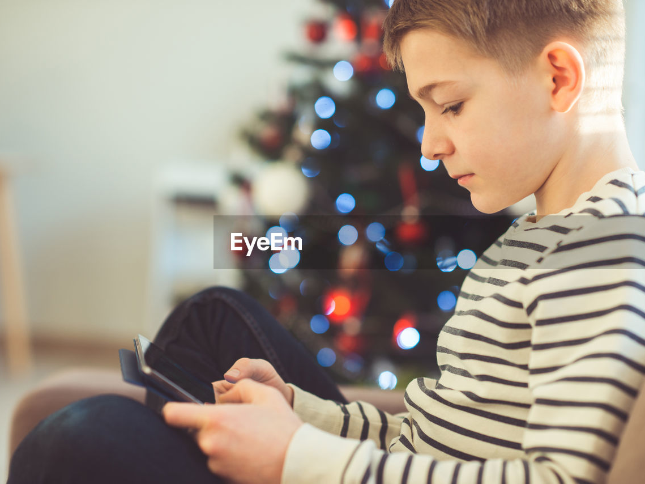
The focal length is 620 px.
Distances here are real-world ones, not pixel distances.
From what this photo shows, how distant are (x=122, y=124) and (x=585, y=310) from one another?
262 cm

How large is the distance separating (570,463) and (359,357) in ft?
4.28

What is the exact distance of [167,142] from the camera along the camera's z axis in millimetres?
2699

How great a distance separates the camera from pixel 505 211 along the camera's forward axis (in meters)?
1.61

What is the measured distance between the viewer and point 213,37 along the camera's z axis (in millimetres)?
2646

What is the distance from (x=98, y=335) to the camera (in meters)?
2.80

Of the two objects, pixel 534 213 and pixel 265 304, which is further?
pixel 265 304

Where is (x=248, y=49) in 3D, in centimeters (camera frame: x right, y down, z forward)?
(-31, -82, 263)

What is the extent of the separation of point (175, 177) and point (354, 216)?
3.33 feet

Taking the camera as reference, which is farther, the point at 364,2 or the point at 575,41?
the point at 364,2

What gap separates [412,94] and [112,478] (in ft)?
1.32

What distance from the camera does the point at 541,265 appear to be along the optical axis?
441 millimetres

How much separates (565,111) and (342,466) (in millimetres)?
325

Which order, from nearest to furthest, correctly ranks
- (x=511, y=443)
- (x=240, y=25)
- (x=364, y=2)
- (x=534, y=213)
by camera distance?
(x=511, y=443) < (x=534, y=213) < (x=364, y=2) < (x=240, y=25)

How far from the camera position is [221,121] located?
2.66m

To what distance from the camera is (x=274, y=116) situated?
1891 mm

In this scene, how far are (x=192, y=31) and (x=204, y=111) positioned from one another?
35 cm

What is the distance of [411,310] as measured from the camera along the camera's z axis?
1.62m

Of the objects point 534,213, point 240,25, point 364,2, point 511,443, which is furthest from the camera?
point 240,25

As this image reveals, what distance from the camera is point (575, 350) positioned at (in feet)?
1.30

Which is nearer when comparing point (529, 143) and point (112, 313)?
point (529, 143)

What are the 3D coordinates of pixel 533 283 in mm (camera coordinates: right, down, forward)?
(149, 29, 435)

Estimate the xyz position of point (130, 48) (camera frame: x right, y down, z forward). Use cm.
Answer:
(-84, -85, 271)
